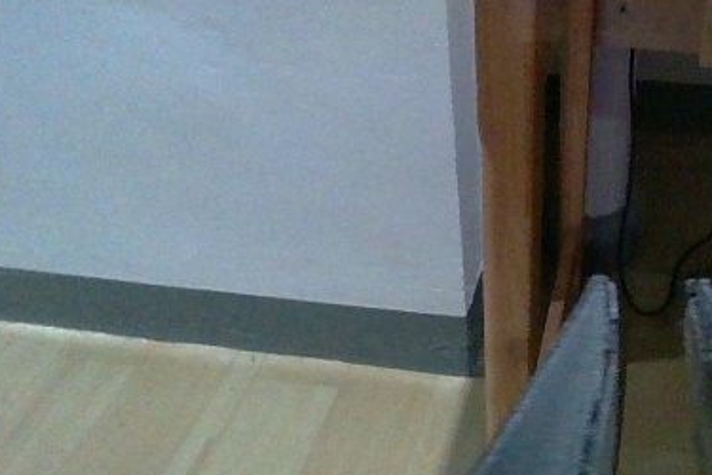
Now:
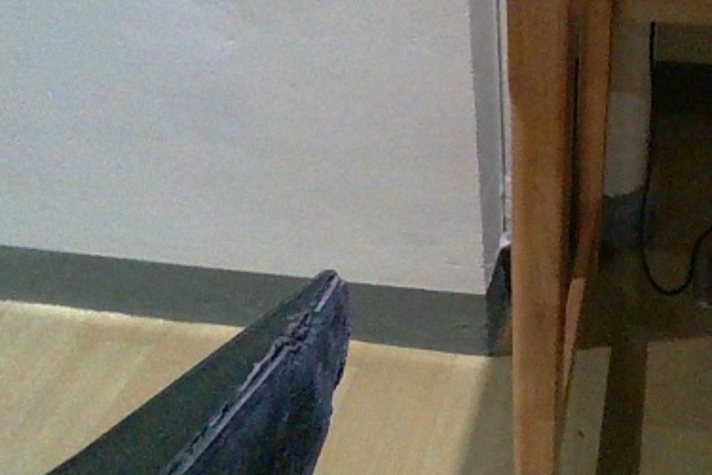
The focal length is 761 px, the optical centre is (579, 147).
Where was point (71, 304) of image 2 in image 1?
[55, 323]
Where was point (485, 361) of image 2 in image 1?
[464, 382]
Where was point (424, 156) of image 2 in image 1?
[405, 182]
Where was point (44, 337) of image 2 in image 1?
[27, 356]
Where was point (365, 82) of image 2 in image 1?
[347, 110]
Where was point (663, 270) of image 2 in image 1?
[643, 291]
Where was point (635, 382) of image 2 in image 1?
hidden
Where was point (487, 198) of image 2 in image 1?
[467, 223]
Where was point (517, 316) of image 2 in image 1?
[489, 347]
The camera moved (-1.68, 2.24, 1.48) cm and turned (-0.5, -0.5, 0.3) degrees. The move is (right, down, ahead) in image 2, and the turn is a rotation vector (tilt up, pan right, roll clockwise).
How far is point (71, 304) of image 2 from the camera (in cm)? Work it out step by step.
Same point in image 1: (55, 323)
Lens distortion: too large to triangulate
Depth by eye ~ 104.0 cm
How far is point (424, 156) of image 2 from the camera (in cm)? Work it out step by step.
Same point in image 1: (405, 182)
Lens distortion: small
Corrected for the turn = (405, 182) rotated by (0.5, 0.5, -0.3) degrees = (412, 176)
Shift in y = 176 - 156 = 20 px
Pixels from centre = 176 - 147 = 29 px
Depth = (focal length * move down - pixels from centre * move ahead) / shift = (761 * 2.24 - 29 * 1.48) / 20 = (1704.64 - 42.92) / 20 = 1661.72 / 20 = 83.1 cm
